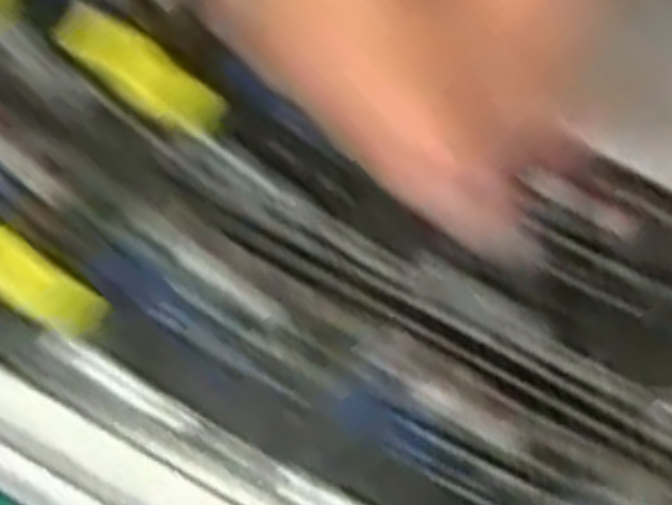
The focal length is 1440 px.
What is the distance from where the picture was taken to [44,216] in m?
0.296

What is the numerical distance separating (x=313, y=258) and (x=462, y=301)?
0.031 m

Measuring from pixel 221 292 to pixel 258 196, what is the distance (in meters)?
0.020

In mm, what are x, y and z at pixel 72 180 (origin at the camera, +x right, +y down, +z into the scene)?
(-53, -15, 297)

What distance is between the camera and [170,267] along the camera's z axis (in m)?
0.288

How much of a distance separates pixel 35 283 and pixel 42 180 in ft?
0.075

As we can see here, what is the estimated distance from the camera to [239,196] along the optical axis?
28.8 centimetres

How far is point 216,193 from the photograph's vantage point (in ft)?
0.949

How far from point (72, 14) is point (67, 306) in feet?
0.188

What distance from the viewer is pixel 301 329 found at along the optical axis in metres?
0.284

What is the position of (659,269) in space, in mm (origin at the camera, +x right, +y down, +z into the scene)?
(62, 3, 274)

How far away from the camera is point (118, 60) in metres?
0.289

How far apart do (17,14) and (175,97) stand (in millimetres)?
37

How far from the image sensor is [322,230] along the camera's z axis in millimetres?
284

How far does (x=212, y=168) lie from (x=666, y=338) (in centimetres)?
9.5

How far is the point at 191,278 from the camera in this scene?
28.8 cm

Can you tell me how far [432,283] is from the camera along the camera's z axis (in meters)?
0.277

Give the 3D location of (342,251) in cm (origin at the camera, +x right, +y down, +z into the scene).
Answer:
(0.1, 0.0, 28.3)
